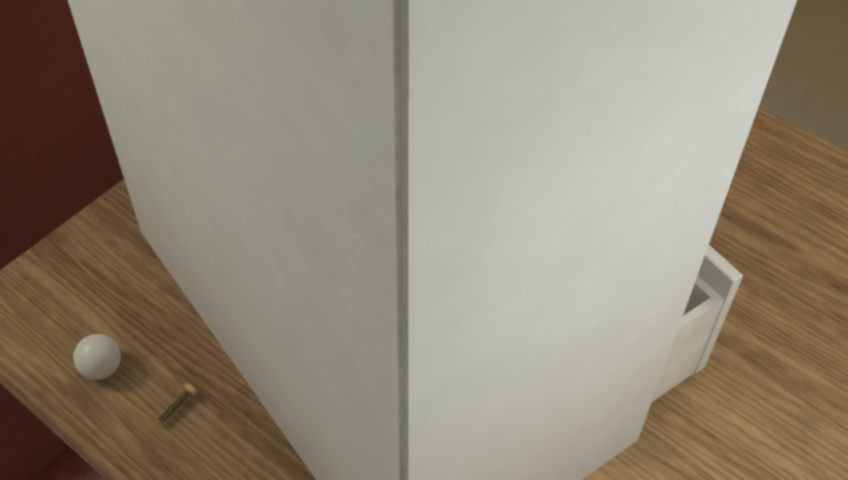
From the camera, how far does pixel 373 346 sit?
2.019ft

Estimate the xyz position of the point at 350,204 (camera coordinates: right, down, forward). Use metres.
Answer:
(-0.037, -0.018, 0.535)

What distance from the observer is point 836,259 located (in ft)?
3.65

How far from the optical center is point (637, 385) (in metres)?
0.87

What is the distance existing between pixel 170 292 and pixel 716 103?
649 mm

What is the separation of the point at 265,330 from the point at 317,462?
14.4 centimetres

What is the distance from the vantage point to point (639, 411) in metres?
0.92

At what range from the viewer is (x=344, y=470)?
2.743 ft

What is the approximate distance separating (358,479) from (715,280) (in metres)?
0.35

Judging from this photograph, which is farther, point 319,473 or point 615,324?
point 319,473

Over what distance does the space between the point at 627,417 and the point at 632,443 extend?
7.6 centimetres

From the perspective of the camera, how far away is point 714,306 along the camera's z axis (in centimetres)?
91.5

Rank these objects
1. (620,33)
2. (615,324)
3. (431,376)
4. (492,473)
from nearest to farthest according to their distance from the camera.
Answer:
(620,33), (431,376), (615,324), (492,473)

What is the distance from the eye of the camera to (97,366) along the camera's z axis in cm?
98.5

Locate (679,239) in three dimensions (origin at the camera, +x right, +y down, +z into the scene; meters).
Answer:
(0.171, 0.000, 0.710)

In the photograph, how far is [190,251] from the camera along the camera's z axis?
3.102ft

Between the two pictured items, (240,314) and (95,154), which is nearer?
(240,314)
